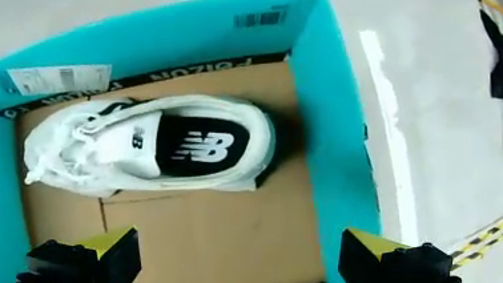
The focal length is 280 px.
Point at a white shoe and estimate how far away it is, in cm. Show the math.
Position in the image: (153, 145)
Edge pixels: (148, 102), (152, 191)
Size in pixels = sqrt((152 - 148)**2 + (191 - 102)**2) = 89 px
Actual size ~ 7.4 cm
Distance from the camera = focal length * actual size / size in pixels = 280 * 7.4 / 89 = 23.3 cm
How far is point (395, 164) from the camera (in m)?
1.09
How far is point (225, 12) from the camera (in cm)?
19.4
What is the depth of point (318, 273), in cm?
29.5
